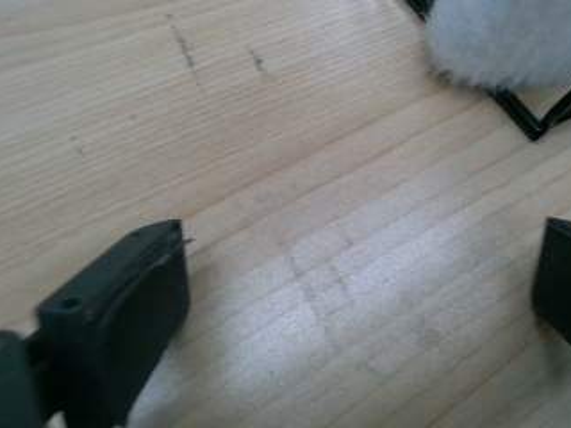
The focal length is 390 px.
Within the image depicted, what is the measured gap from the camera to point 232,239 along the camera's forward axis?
11.0cm

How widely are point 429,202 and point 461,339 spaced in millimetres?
38

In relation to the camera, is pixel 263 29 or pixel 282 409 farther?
pixel 263 29

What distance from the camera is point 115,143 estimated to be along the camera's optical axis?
0.128m

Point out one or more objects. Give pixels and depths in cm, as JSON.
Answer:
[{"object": "rack", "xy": [532, 125], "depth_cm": 11.2}]

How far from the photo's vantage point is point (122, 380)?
0.216 ft

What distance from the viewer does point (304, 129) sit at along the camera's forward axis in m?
0.123

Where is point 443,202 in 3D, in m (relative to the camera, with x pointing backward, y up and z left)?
(-0.108, 0.003, -0.046)

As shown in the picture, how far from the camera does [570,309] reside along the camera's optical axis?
0.072 m

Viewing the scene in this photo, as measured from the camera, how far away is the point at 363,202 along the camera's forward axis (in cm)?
11.1

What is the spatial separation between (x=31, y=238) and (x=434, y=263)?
114 mm

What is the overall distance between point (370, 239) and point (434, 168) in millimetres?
30

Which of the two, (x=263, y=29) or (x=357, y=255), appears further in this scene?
(x=263, y=29)

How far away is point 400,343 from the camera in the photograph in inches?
3.70

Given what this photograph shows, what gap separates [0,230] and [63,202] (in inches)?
0.72

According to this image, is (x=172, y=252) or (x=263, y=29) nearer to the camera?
(x=172, y=252)

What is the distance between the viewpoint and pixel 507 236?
4.02 inches

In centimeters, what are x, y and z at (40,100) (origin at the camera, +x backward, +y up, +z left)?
(-13.8, 3.8, 8.3)
